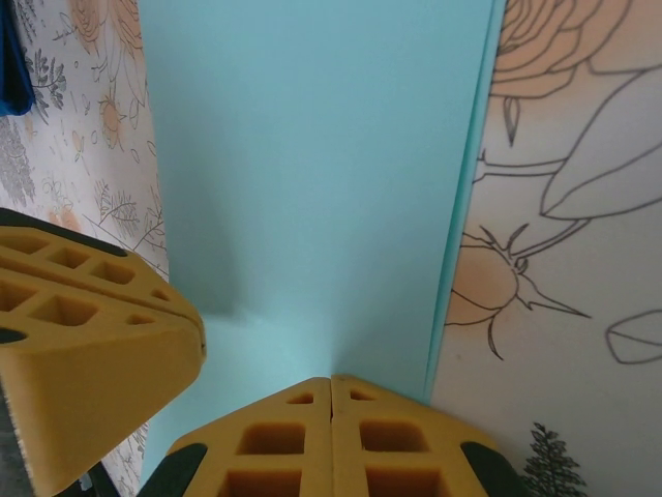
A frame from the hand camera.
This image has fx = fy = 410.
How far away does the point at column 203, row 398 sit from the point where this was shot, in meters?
Around 0.158 meters
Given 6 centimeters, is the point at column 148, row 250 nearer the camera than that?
No
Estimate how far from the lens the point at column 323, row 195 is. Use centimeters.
Around 7.9 centimeters
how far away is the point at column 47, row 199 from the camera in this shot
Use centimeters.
Around 25.4 centimeters
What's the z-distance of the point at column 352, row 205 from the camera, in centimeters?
Around 7.4 centimeters
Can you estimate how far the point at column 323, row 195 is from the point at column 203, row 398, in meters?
Around 0.116 meters
